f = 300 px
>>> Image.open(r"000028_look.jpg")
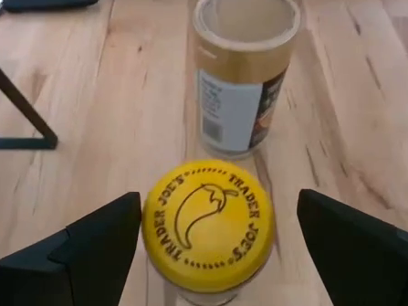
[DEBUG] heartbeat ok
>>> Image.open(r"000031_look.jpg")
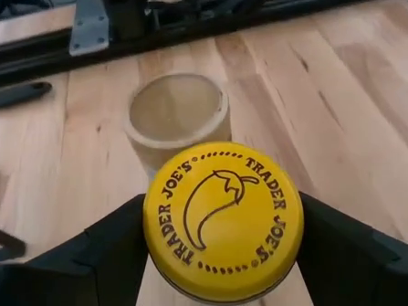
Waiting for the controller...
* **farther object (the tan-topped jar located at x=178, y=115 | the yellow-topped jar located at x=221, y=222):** The tan-topped jar
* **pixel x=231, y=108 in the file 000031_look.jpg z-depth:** 12.2 inches
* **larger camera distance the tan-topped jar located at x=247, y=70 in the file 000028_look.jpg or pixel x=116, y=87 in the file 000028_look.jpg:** Pixel x=116, y=87 in the file 000028_look.jpg
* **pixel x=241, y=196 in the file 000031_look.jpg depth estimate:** 3.5 inches
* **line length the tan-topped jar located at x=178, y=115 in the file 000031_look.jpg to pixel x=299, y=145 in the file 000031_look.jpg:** 6.0 inches
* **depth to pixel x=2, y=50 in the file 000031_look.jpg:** 15.9 inches
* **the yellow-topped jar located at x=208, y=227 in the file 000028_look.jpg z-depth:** 4.1 inches
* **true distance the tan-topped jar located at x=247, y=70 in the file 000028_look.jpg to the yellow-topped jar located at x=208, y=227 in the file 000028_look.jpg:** 3.6 inches
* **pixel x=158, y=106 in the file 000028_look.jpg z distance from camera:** 10.8 inches
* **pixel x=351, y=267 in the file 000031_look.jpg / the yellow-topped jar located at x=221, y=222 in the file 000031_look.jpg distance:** 1.3 inches
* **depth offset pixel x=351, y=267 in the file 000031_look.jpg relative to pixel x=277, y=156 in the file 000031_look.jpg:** -7.9 inches
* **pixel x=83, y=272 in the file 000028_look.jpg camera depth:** 2.5 inches
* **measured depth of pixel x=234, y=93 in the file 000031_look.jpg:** 12.7 inches
